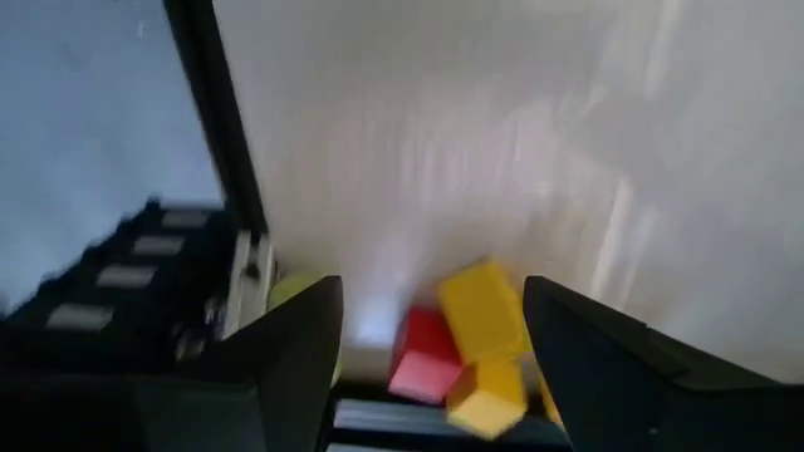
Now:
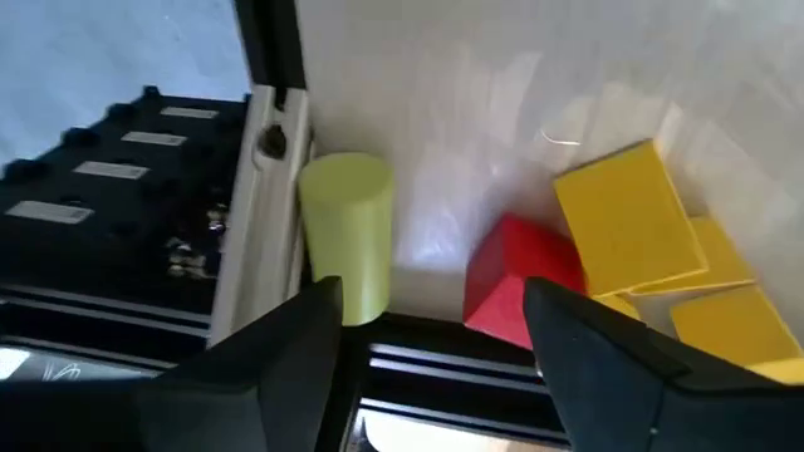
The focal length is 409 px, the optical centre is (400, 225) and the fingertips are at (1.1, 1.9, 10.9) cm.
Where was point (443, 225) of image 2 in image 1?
[370, 316]
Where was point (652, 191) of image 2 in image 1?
[493, 289]
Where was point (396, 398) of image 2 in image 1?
[353, 441]
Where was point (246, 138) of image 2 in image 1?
[234, 271]
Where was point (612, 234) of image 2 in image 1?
[472, 318]
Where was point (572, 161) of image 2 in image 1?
[448, 269]
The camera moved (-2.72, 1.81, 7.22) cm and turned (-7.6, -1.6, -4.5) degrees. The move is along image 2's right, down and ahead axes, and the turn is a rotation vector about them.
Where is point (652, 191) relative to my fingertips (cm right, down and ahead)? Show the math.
Match in image 1: (493, 289)
Lens distortion: small
Without the rotation = (493, 289) rotated by (7.6, 1.6, 4.5) degrees = (501, 242)
Shift in x = 501 - 652 = -151 px
Pixels from centre = 501 - 400 = 101 px
Depth = (focal length * move right - pixels from centre * move ahead) / shift = (409 * (-2.72) - 101 * 7.22) / (-151) = (-1112.48 - 729.22) / (-151) = -1841.7 / (-151) = 12.2 cm
Right of the camera = (x - centre x) * depth / focal length = (652 - 400) * 12.2 / 409 = 7.5 cm
Down from the camera = (y - centre y) * depth / focal length = (191 - 225) * 12.2 / 409 = -1.0 cm
From the fingertips = (right, down, depth) - fingertips = (7.5, -1.0, 12.2) - (1.1, 1.9, 10.9) = (6.4, -2.9, 1.3) cm
If I closed now, would that point be between the fingertips? no
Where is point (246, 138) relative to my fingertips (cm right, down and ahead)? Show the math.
Match in image 1: (234, 271)
Lens distortion: small
Without the rotation = (234, 271) rotated by (7.6, 1.6, 4.5) degrees = (247, 204)
Shift in y = 204 - 138 = 66 px
Pixels from centre = 204 - 225 = -21 px
Depth = (focal length * move down - pixels from centre * move ahead) / shift = (409 * 1.81 - (-21) * 7.22) / 66 = (740.29 - (-151.62)) / 66 = 891.91 / 66 = 13.5 cm
Right of the camera = (x - centre x) * depth / focal length = (246 - 400) * 13.5 / 409 = -5.1 cm
Down from the camera = (y - centre y) * depth / focal length = (138 - 225) * 13.5 / 409 = -2.9 cm
From the fingertips = (right, down, depth) - fingertips = (-5.1, -2.9, 13.5) - (1.1, 1.9, 10.9) = (-6.2, -4.8, 2.6) cm
If I closed now, would that point be between the fingertips? no
